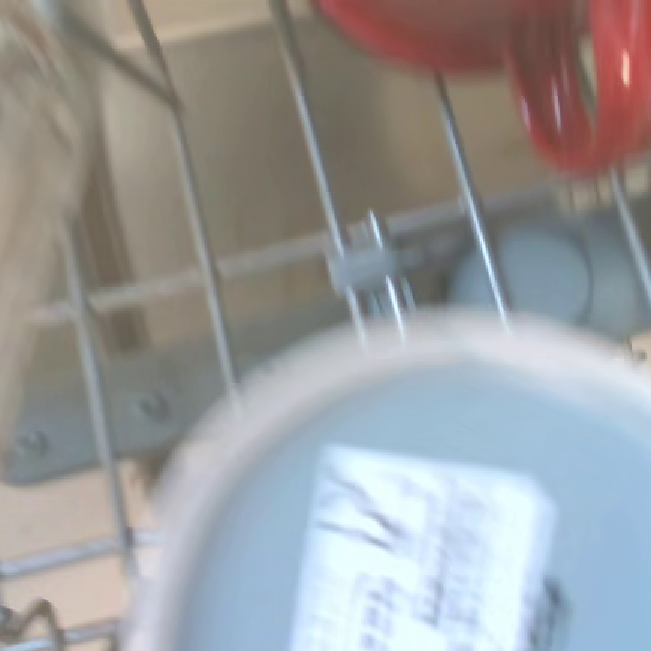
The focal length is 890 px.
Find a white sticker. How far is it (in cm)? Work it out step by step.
Position in the image: (418, 590)
Edge pixels: (300, 580), (547, 615)
Size in the image = sqrt((547 - 300)**2 + (615 - 580)**2) = 249 px
Real size ~ 3.0 cm
Depth = focal length * real size / size in the image = 890 * 3.0 / 249 = 10.7 cm
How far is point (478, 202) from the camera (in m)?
0.215
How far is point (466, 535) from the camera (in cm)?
11.1
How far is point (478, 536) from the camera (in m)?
0.111
